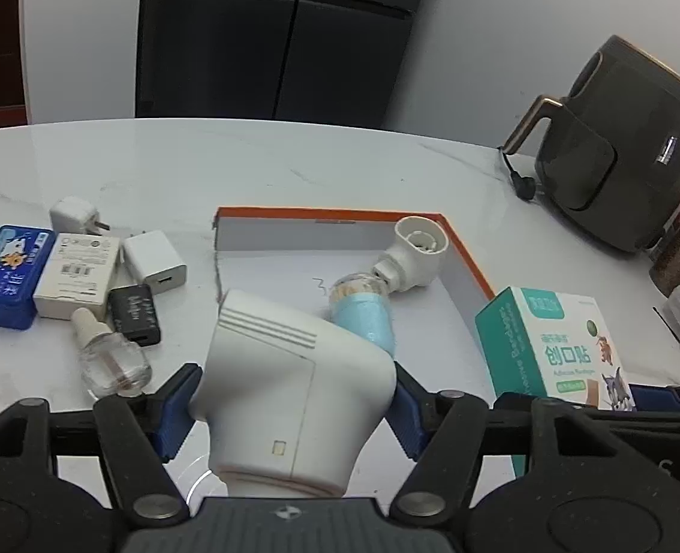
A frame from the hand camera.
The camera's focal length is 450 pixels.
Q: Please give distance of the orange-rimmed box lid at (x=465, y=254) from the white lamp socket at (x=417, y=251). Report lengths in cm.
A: 6.4 centimetres
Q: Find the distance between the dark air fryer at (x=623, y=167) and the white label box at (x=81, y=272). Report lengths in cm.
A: 68.4 centimetres
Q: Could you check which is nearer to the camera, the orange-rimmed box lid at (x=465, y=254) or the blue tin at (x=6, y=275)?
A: the blue tin
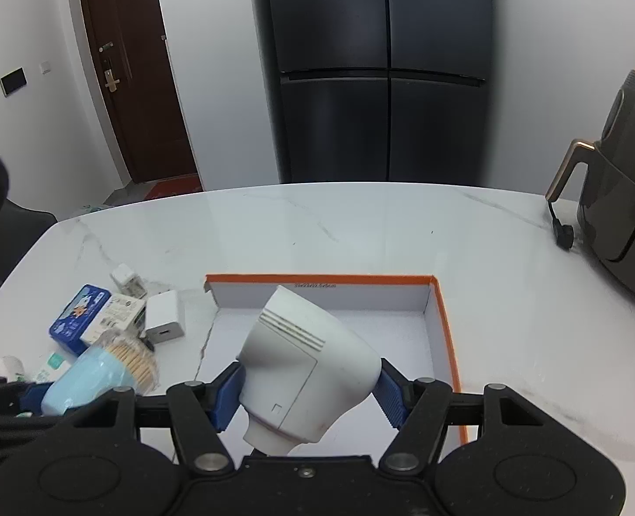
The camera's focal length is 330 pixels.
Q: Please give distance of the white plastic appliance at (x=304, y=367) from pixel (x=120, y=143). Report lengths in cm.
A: 267.2 centimetres
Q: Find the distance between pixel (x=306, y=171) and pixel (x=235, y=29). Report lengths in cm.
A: 66.1 centimetres
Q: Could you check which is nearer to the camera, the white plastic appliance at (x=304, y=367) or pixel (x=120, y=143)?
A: the white plastic appliance at (x=304, y=367)
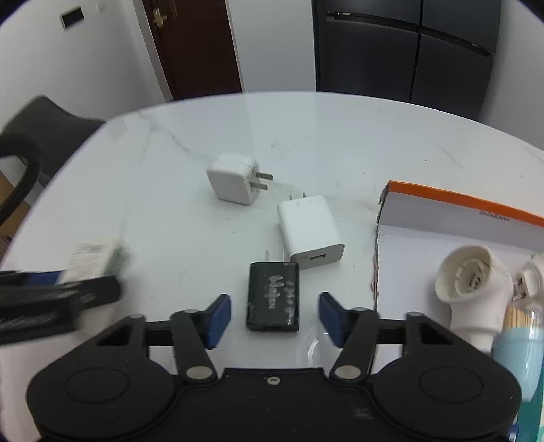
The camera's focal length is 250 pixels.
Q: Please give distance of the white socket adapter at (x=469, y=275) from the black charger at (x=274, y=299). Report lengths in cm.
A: 13.4 centimetres
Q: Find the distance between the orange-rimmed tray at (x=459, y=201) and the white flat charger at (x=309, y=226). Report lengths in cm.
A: 12.7 centimetres
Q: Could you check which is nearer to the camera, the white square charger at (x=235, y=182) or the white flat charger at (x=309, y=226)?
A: the white flat charger
